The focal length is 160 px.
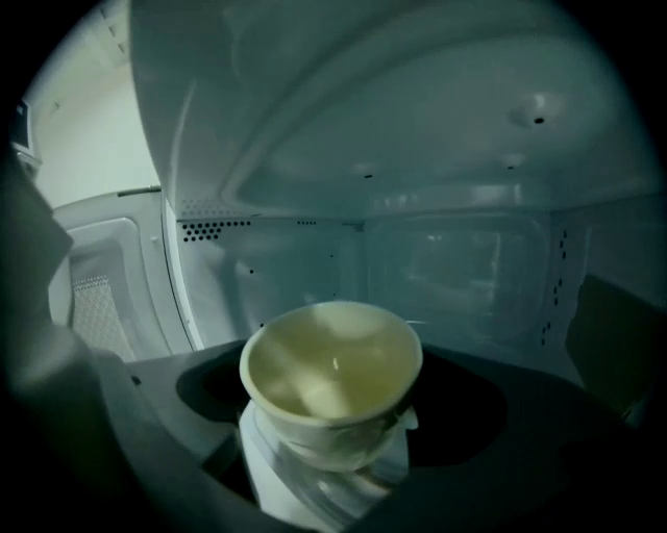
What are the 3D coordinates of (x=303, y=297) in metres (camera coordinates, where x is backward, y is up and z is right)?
(-0.203, -0.045, -0.038)

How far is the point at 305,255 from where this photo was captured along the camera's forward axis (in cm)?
20.0

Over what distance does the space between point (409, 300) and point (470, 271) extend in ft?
0.326

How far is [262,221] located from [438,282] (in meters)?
0.237

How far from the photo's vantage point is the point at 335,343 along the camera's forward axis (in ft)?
0.357

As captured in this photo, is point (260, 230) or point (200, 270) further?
point (260, 230)

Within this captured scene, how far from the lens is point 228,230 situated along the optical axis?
11.8cm

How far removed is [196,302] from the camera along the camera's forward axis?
10.1cm

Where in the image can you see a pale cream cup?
(330, 370)

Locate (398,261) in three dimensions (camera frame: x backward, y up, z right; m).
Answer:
(-0.237, 0.002, 0.104)

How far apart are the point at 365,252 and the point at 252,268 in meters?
0.190

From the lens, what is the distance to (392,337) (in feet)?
0.304

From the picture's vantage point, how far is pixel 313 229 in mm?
200

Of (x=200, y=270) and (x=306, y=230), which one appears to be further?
(x=306, y=230)

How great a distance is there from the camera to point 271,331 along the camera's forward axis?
0.312 ft

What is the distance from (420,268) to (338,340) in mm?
173

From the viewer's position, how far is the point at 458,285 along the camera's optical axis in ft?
0.591

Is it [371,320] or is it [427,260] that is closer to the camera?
[371,320]
